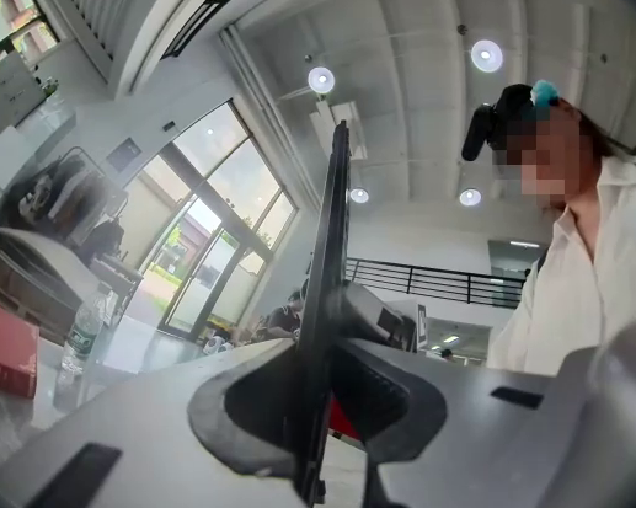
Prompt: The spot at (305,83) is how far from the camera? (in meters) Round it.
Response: 3.58 meters

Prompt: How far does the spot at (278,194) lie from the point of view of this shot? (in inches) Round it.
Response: 200 inches

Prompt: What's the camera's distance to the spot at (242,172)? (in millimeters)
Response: 3934 millimeters

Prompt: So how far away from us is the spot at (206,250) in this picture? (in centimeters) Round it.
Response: 335 centimeters

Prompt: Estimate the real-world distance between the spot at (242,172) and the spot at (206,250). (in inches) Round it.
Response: 78 inches

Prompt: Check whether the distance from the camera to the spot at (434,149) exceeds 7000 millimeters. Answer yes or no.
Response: No

